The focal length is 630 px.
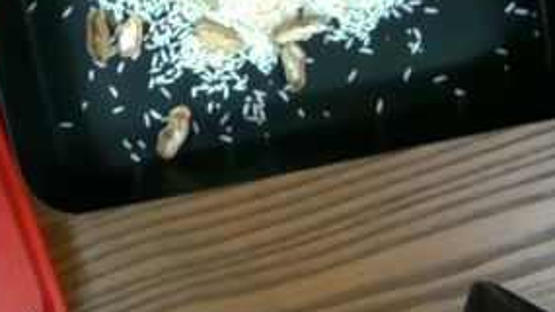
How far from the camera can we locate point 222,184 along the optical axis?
11.69 inches

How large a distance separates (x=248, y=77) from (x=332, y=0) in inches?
2.13

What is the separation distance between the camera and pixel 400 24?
31.7 centimetres

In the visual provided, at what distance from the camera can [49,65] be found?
30.1cm

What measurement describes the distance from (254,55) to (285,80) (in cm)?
2.0

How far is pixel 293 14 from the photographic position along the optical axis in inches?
12.07

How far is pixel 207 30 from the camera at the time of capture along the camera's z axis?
304 millimetres

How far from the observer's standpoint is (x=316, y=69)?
1.040 feet

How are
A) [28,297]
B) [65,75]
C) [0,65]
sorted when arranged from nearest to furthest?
[0,65]
[65,75]
[28,297]

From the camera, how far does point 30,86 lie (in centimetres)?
29.3

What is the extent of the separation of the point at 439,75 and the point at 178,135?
0.131 meters

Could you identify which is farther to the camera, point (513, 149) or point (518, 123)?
point (513, 149)

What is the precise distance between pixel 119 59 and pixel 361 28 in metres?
0.119

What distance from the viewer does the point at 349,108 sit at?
32.4cm

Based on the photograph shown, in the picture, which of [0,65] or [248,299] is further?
[248,299]

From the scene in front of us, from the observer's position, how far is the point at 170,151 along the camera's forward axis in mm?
316

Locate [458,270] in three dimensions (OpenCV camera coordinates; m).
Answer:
(0.089, 0.057, 0.354)

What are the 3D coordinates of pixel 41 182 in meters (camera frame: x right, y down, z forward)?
(-0.112, 0.013, 0.291)

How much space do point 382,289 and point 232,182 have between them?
0.107 meters

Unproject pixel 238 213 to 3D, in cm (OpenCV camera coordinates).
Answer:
(-2.1, 2.9, 33.3)

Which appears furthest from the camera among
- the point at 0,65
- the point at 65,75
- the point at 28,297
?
the point at 28,297

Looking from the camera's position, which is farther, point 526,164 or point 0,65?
point 526,164

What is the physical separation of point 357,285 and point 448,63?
4.81 inches
